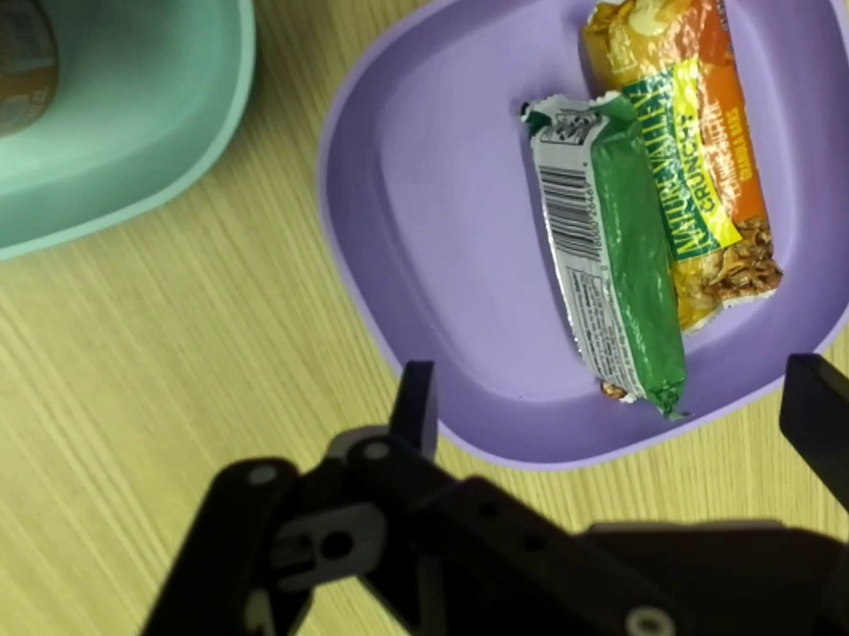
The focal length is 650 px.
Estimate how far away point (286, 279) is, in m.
0.26
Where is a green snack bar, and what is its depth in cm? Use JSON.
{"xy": [586, 144], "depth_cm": 20.9}
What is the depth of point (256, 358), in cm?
27.1
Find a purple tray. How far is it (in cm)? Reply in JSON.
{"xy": [430, 215], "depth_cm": 24.9}
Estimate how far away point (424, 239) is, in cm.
25.3
